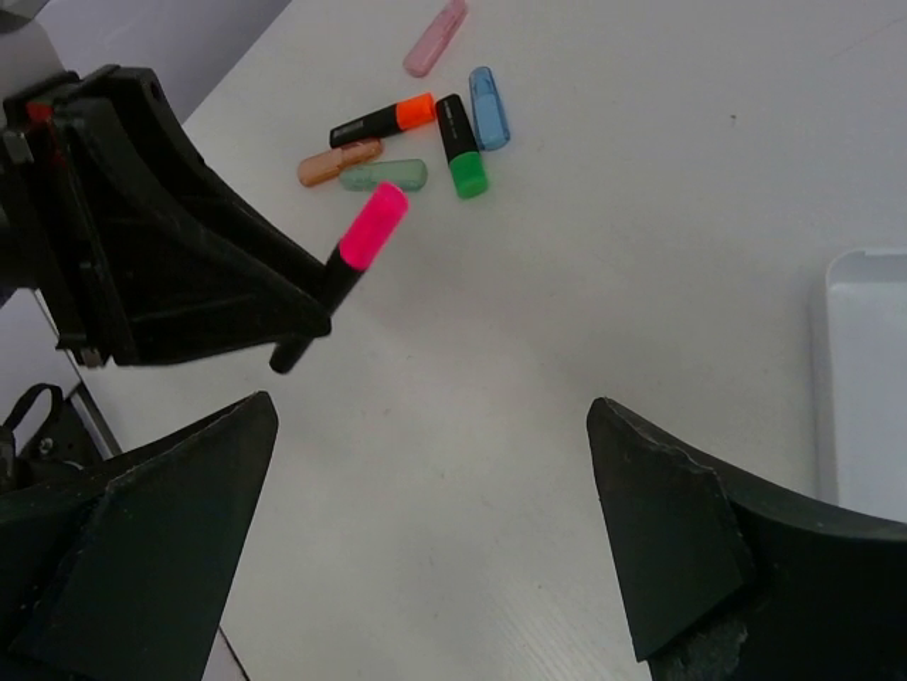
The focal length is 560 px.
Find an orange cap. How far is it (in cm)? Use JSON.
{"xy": [414, 112], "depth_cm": 48.7}
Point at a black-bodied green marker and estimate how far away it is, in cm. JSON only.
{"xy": [464, 162], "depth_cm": 44.4}
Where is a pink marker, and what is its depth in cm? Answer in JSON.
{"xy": [430, 46], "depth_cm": 51.1}
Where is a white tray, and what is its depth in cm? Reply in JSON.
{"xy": [860, 298], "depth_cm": 32.6}
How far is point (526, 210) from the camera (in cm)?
43.1
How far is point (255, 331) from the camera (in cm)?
24.2
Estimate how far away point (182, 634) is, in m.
0.103
